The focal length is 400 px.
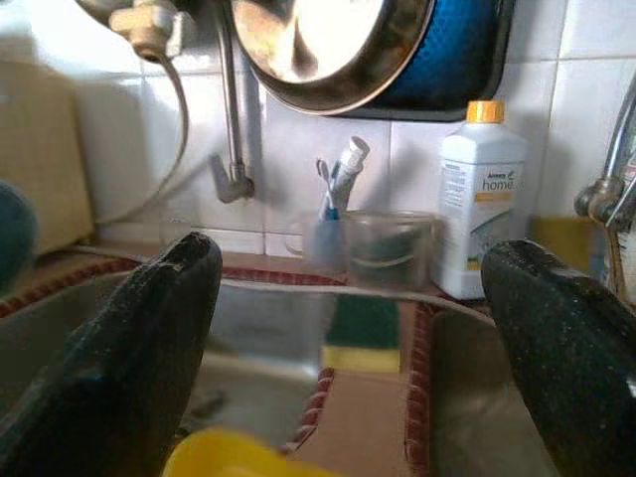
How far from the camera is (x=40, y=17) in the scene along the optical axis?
2.084ft

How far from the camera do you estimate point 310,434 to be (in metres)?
0.275

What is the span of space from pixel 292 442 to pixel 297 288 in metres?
0.263

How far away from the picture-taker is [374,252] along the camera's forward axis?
0.462 m

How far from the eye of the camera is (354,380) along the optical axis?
1.098 ft

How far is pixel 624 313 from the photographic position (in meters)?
0.065

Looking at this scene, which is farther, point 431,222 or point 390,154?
point 390,154

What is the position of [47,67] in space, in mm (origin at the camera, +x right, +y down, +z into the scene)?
(-447, -271, 650)

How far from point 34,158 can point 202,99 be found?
0.250 metres

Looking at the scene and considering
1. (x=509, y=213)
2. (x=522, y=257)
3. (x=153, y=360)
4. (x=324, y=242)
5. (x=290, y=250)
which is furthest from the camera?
(x=290, y=250)

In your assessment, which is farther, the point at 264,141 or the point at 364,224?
the point at 264,141

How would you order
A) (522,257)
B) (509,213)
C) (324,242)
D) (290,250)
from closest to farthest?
(522,257) → (509,213) → (324,242) → (290,250)

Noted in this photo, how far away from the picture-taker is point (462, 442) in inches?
14.94

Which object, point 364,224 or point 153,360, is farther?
point 364,224

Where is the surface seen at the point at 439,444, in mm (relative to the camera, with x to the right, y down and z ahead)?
(113, 200, 374)

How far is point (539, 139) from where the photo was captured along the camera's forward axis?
0.497 m

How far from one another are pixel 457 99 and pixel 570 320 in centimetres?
45.8

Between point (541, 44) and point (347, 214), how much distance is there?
0.309 m

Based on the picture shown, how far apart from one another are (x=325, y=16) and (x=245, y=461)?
0.443m

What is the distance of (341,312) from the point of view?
397 millimetres

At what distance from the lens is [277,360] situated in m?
0.571

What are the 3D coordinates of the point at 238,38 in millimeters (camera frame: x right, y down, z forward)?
(-104, -247, 506)

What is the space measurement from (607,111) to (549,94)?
6.8cm
